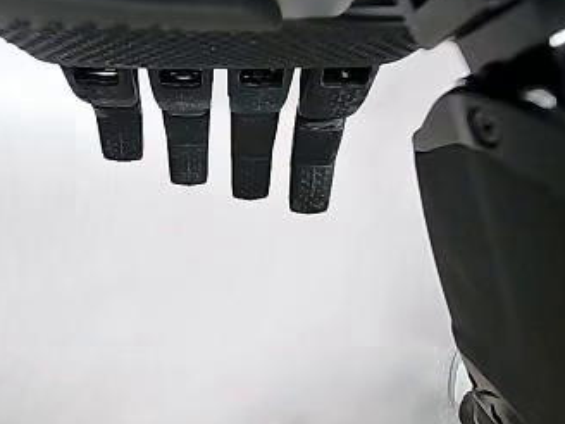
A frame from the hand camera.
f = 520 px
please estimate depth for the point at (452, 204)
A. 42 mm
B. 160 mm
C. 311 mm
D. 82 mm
D.

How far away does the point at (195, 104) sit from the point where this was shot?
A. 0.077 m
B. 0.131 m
B.

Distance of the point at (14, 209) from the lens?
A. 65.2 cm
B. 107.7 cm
A.

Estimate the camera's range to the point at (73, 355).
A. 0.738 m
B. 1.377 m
A.

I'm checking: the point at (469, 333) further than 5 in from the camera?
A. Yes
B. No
B.

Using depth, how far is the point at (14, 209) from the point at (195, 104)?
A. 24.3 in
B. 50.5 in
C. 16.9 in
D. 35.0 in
A.

